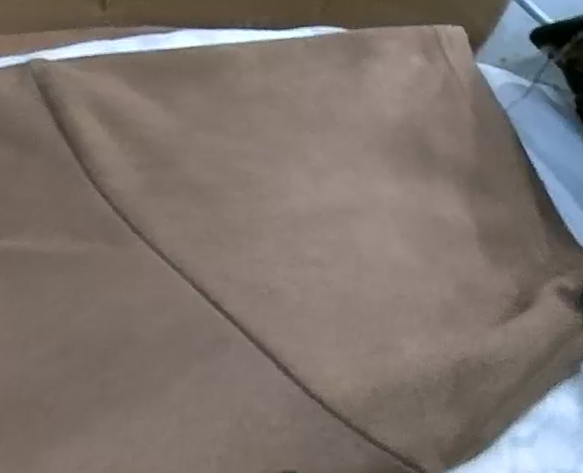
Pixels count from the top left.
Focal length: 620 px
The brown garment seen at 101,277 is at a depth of 175 mm.
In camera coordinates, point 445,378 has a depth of 176 mm.
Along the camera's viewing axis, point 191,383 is 157 mm out.
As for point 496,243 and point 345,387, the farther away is point 496,243.
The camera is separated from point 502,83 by 321 mm.
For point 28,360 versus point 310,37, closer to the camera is point 28,360.
